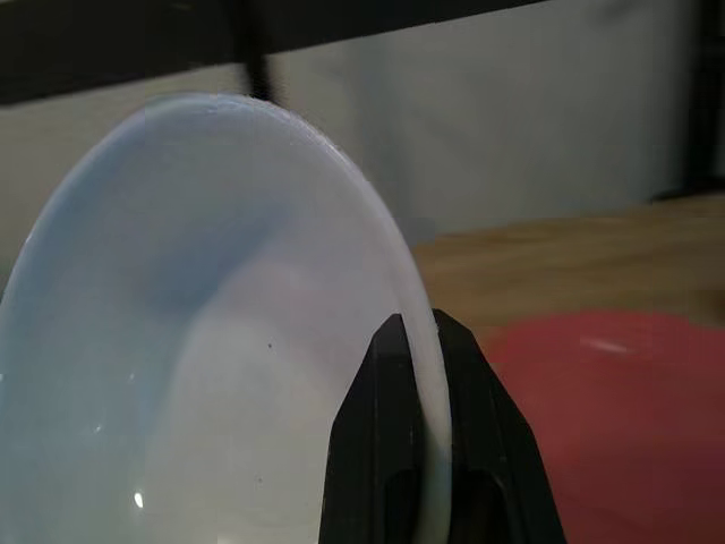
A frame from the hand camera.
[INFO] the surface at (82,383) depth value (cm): 14.6
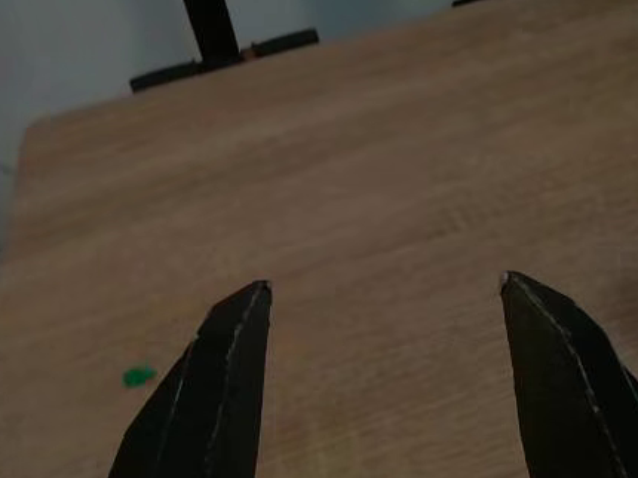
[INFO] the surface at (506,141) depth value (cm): 34.0
